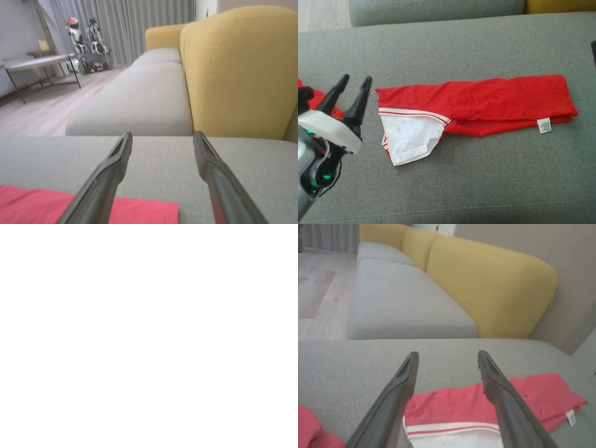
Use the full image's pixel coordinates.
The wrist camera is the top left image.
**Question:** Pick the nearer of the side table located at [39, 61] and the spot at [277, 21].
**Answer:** It looks like the spot at [277, 21] is nearer.

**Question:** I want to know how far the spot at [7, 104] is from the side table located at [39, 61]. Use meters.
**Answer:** Around 0.771 m.

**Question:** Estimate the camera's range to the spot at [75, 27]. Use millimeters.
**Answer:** It's 3357 mm away.

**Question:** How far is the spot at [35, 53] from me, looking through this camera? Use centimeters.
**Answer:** It's roughly 265.8 cm from the lens.

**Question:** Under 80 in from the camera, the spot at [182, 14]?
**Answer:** Nope

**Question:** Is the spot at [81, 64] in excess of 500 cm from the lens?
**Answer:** Nope

